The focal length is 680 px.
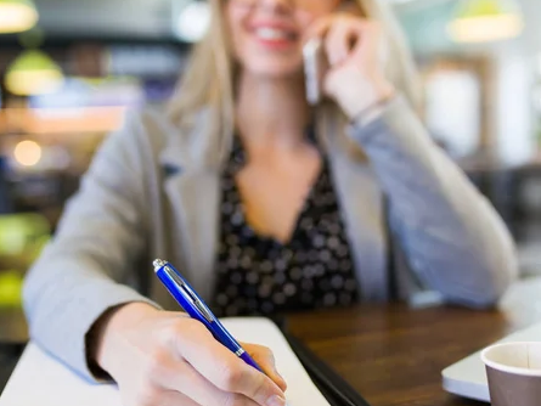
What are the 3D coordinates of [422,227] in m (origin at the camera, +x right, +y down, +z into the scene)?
(0.26, 0.04, 1.18)

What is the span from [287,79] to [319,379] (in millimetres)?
788

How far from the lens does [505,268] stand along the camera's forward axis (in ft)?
3.80

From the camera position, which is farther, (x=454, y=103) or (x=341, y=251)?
(x=454, y=103)

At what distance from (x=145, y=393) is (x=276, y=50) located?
0.83 meters

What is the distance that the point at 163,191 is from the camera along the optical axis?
50.5 inches

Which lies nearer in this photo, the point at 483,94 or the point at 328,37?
the point at 328,37

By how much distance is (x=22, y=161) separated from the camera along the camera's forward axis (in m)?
8.77

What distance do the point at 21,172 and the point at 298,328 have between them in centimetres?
745

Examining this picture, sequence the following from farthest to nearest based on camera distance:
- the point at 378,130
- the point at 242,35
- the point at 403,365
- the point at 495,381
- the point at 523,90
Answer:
the point at 523,90, the point at 242,35, the point at 378,130, the point at 403,365, the point at 495,381

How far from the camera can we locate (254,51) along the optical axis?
51.1 inches

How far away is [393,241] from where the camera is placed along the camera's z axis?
53.8 inches

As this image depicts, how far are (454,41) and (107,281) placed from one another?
27.5 feet

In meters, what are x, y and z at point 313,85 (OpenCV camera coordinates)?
(0.08, -0.21, 1.25)

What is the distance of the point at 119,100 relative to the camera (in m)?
9.22

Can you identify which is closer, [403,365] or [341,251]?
[403,365]

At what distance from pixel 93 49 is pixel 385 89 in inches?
339

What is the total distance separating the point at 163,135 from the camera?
132cm

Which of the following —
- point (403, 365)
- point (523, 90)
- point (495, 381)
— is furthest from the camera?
point (523, 90)

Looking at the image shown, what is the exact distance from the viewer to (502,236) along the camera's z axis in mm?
1209

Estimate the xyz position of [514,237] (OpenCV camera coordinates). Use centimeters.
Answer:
(199, 28, 557)

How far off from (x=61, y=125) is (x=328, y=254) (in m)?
8.52

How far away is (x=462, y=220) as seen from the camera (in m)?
1.15
